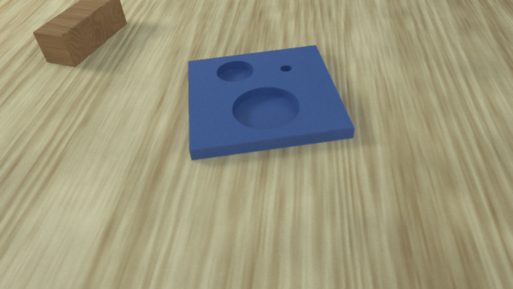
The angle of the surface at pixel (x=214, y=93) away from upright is 90 deg.
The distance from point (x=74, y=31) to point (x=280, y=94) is 17 cm.
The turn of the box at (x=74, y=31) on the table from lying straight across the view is 70 deg.
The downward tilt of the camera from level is 43 deg.
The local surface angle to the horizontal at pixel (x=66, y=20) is 0 deg.
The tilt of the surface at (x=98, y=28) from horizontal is 90 deg.
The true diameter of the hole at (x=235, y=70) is 3 cm.
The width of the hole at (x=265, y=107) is 4 cm.
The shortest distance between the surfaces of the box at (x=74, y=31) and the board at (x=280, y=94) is 9 cm.
